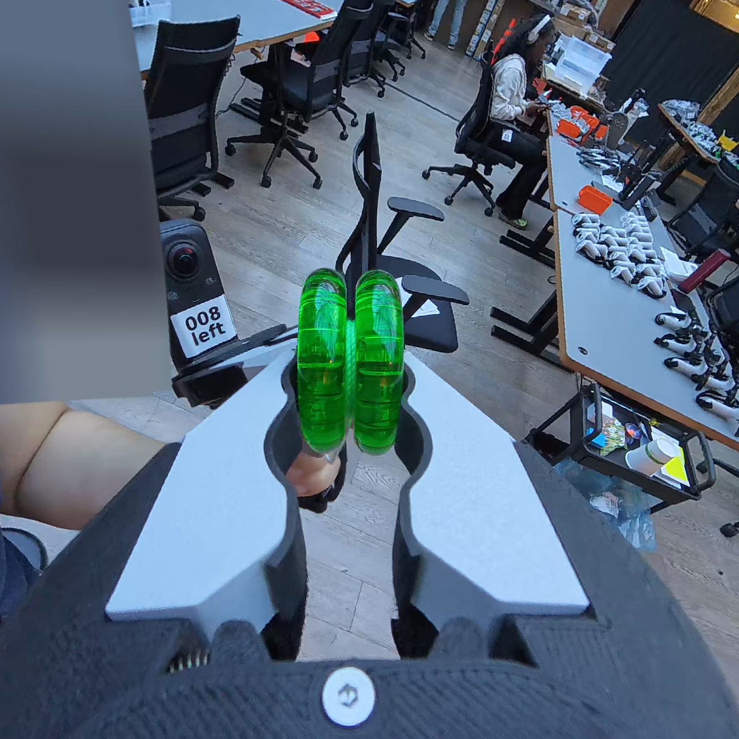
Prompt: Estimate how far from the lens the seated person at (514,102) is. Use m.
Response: Depth: 3.25 metres.

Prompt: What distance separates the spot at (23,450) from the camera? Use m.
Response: Somewhere near 0.36 metres.

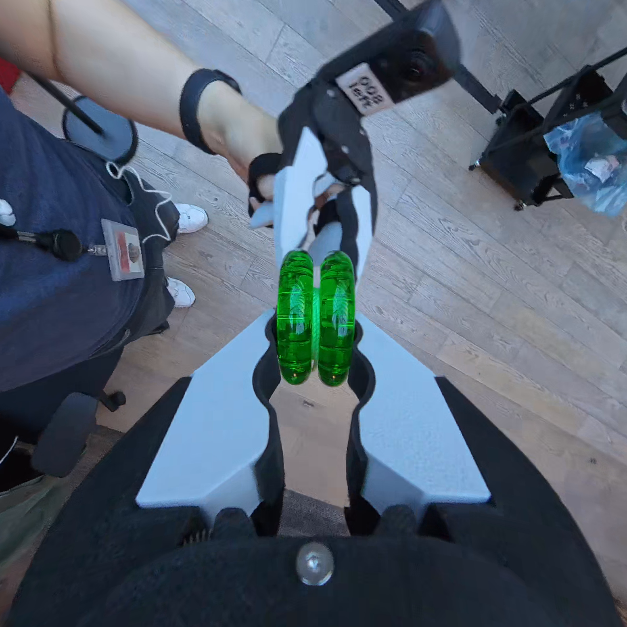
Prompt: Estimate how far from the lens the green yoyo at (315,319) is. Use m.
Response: Depth: 0.12 metres.

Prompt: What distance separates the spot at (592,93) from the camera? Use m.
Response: Somewhere near 1.21 metres.

